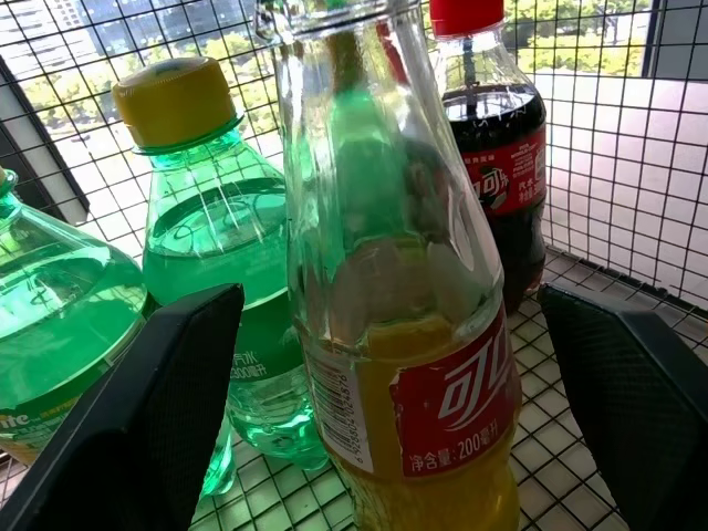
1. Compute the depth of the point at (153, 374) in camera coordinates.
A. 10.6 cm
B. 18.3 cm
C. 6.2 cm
C
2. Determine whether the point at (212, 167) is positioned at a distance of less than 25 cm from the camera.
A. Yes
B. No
A
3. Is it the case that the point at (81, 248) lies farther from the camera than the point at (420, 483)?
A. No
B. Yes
B
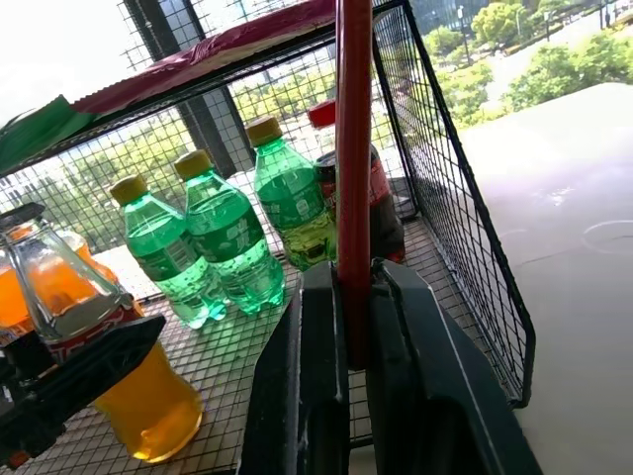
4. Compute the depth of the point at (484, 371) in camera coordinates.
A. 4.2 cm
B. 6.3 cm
B
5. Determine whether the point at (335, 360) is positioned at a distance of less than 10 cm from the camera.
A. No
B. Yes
B
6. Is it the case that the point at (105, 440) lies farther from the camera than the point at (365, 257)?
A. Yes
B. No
A
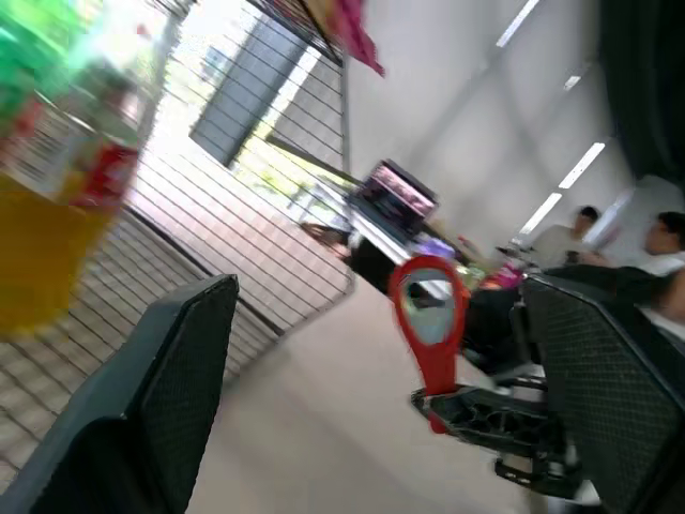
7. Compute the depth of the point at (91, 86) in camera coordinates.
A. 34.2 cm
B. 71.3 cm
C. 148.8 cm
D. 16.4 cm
D
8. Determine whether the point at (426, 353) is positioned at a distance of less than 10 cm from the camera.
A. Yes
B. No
B
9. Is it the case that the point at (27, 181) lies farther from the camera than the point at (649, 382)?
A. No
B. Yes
B
